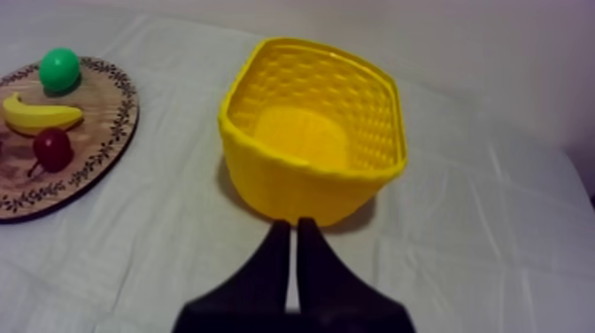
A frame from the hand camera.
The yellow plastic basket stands 11 centimeters high.
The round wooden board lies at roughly 40 centimeters from the camera.
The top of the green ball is 6 centimeters above the tabletop.
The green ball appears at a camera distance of 36 centimeters.
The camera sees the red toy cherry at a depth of 30 centimeters.
